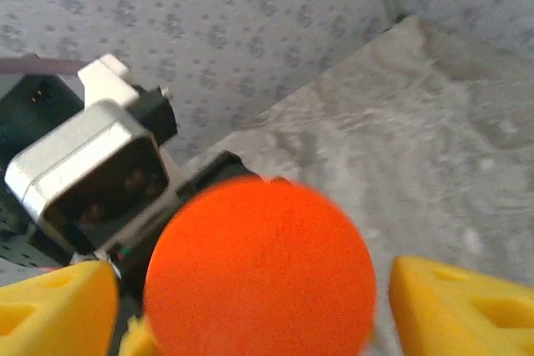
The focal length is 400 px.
How far must the fingertips go to be at the round orange screw cap (m)?
0.013 metres
